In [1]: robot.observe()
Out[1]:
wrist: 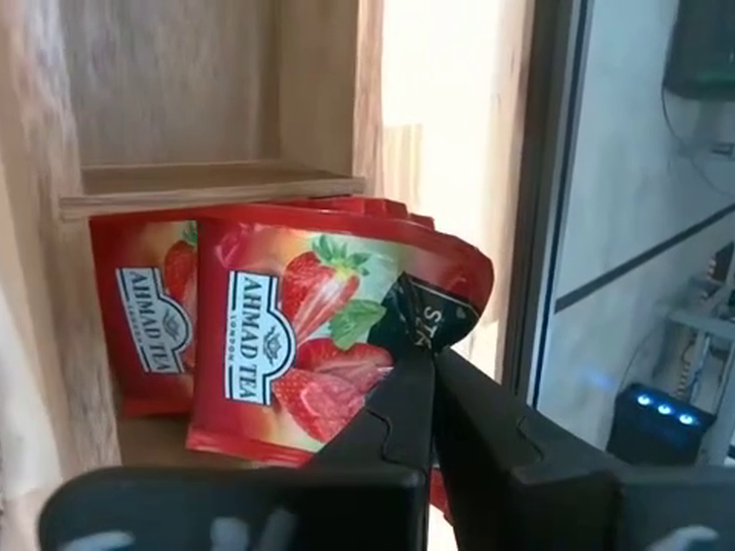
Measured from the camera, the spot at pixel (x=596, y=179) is 7 feet away.
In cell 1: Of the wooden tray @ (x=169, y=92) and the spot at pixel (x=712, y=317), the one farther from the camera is the spot at pixel (x=712, y=317).
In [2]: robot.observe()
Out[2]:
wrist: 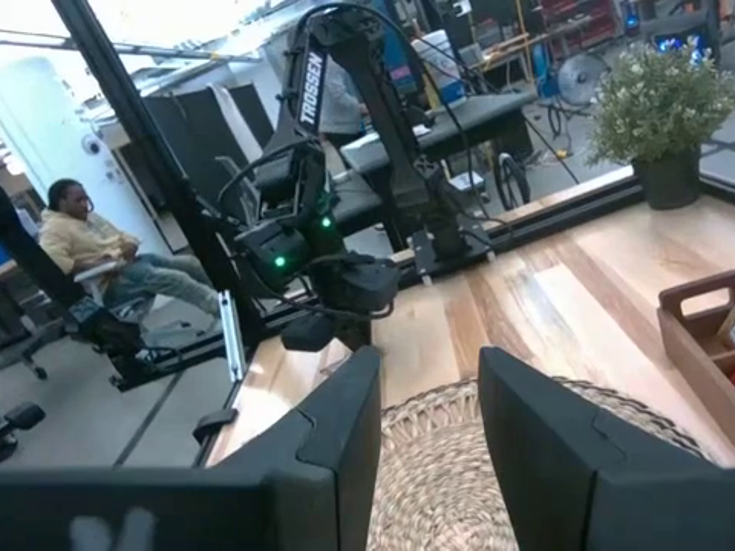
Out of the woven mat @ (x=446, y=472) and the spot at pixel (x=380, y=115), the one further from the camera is the spot at pixel (x=380, y=115).
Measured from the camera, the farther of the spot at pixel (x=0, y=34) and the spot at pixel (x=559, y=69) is the spot at pixel (x=559, y=69).
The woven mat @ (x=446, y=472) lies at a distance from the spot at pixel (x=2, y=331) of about 14 feet.
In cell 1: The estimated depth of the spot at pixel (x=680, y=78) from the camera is 7 feet.
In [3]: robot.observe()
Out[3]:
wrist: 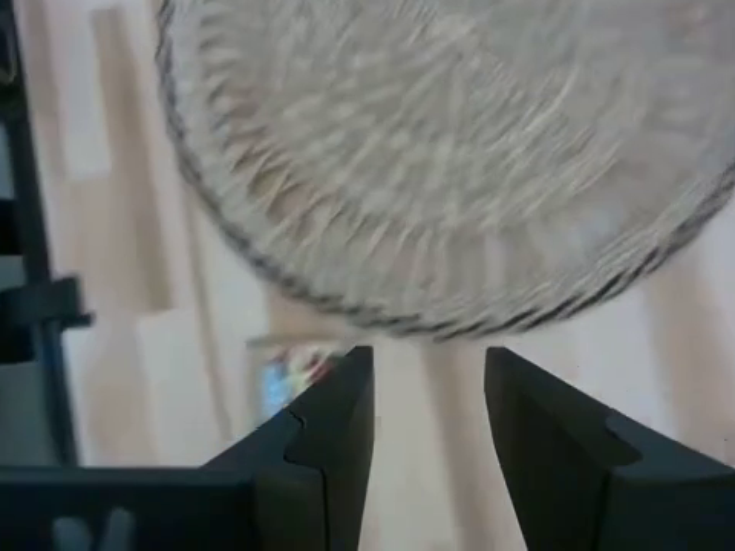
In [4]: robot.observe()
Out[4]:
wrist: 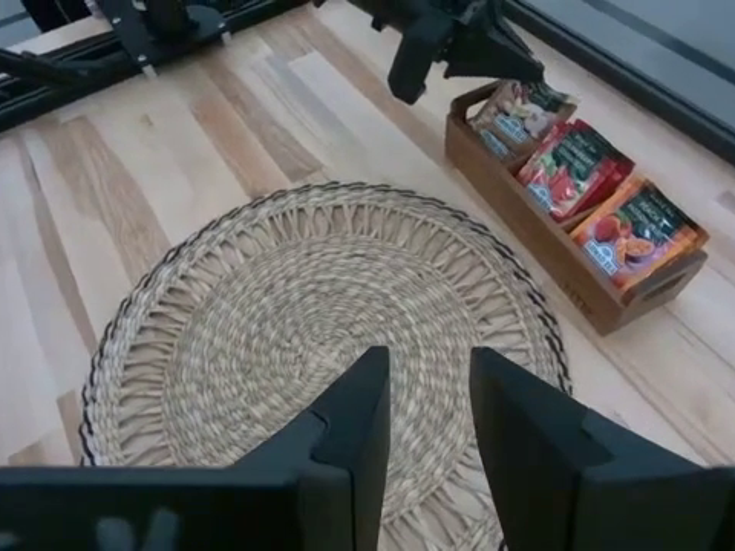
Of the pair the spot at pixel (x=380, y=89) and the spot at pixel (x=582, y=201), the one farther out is the spot at pixel (x=380, y=89).
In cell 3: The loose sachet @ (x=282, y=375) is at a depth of 1 foot.
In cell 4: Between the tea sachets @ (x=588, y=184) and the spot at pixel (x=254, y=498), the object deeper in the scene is the tea sachets @ (x=588, y=184).
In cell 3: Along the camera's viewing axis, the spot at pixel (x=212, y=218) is 1 foot out.
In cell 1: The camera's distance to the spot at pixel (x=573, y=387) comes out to 8 feet.
